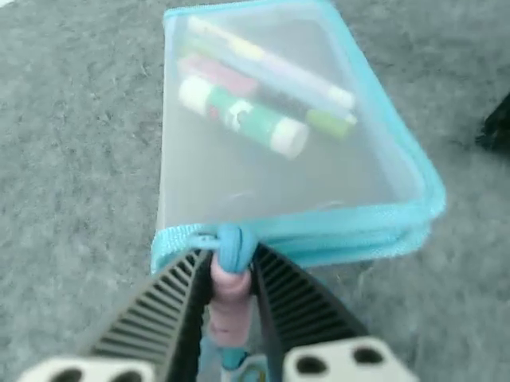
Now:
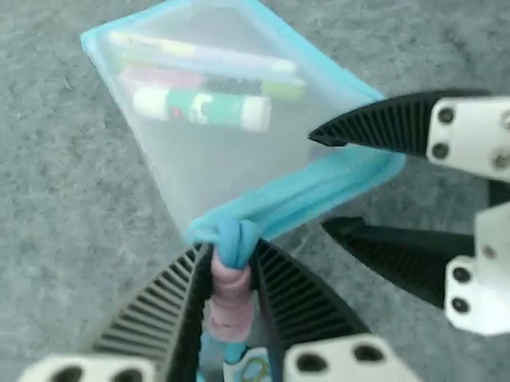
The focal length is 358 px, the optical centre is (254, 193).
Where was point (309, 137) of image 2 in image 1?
moved
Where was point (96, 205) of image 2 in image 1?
[156, 194]
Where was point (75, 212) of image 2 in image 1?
[134, 198]
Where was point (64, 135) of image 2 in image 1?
[134, 120]
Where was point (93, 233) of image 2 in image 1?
[149, 222]
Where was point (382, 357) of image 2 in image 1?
on the gripper
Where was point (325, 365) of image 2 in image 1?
on the gripper
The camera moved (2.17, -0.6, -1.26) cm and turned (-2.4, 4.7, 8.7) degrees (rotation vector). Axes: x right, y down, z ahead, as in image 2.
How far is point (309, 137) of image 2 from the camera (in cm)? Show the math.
Match in image 1: it moved, so can't triangulate
Estimated depth: about 20.5 cm
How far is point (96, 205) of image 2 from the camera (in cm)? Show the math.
Match in image 1: (156, 194)
Lens distortion: small
With the camera's turn undone = (156, 194) rotated by (2.4, -4.7, -8.7) degrees = (124, 196)
Shift in x = 124 - 96 = 28 px
Pixels from centre = 124 - 254 = -130 px
Depth = (focal length * move right - pixels from centre * move ahead) / shift = (358 * 2.17 - (-130) * (-1.26)) / 28 = (776.86 - 163.8) / 28 = 613.06 / 28 = 21.9 cm
